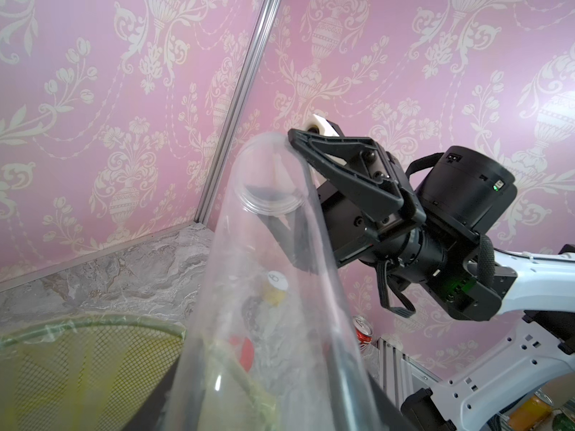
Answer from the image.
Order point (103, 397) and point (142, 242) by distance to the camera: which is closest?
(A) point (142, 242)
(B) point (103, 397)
(B) point (103, 397)

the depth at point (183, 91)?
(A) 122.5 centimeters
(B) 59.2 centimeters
(B) 59.2 centimeters

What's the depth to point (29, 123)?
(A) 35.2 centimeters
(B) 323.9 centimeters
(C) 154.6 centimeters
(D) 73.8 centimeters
(A) 35.2 centimeters

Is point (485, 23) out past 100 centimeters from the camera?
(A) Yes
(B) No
(B) No

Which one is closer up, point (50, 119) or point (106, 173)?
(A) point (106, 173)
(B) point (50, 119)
(B) point (50, 119)

